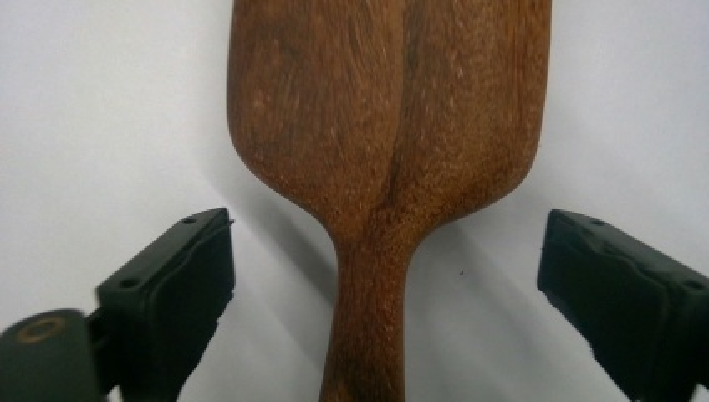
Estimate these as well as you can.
<question>I'm wondering how far pixel (293,280) is from pixel (571,208). Measure in centimetres.</question>
<answer>9.4 centimeters</answer>
<question>Give an estimate of the distance between pixel (343,138) and pixel (552,166). Measure in centimetres.</question>
<answer>7.9 centimeters</answer>
<question>Determine whether pixel (571,208) is positioned farther from the camera than pixel (343,138). Return a boolean.</question>
<answer>true</answer>
<question>what is distance of pixel (293,280) to the camera
Measure in centimetres.</question>
<answer>11.6 centimeters</answer>
<question>If I'm looking through this camera, how far away is pixel (683,245) (centimetres)?</question>
<answer>11.8 centimeters</answer>
<question>How far away does pixel (418,288) sit from the point where this was shot (centimetres)?</question>
<answer>11.5 centimeters</answer>
